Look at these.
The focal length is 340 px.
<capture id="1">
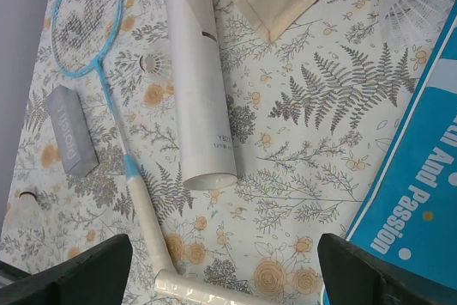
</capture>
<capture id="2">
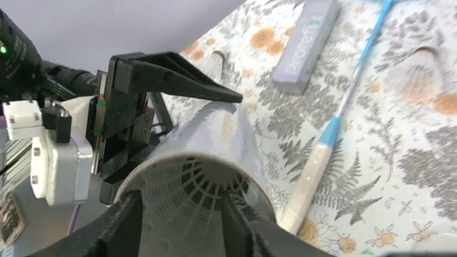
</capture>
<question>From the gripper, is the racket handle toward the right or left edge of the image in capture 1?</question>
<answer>left</answer>
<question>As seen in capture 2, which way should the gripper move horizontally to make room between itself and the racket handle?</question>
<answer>left</answer>
